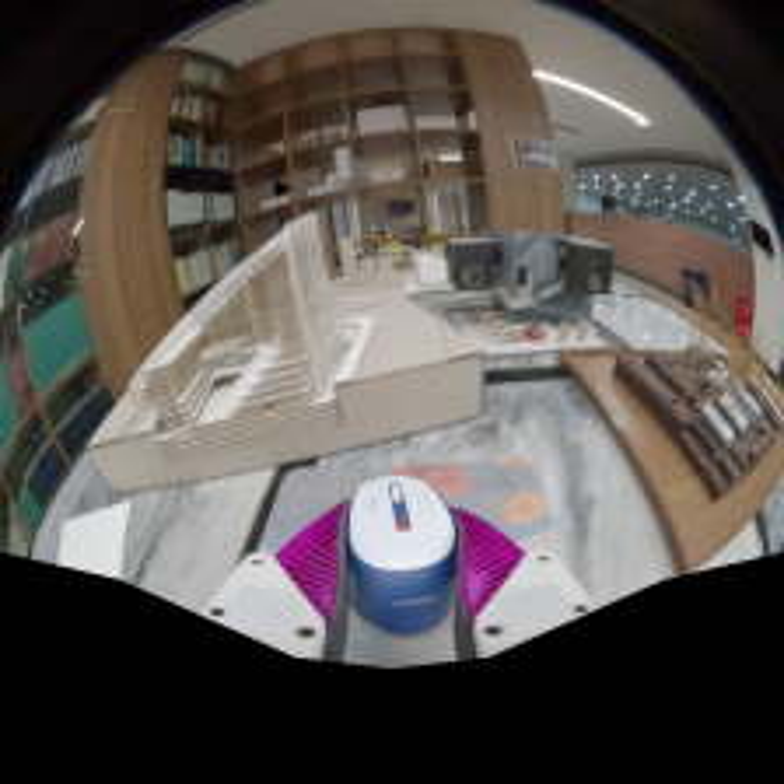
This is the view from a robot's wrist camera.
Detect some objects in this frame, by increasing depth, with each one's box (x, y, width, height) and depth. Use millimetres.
1. white architectural model: [130, 217, 216, 241]; 322 mm
2. black box: [564, 238, 48, 56]; 413 mm
3. black box: [444, 238, 56, 52]; 547 mm

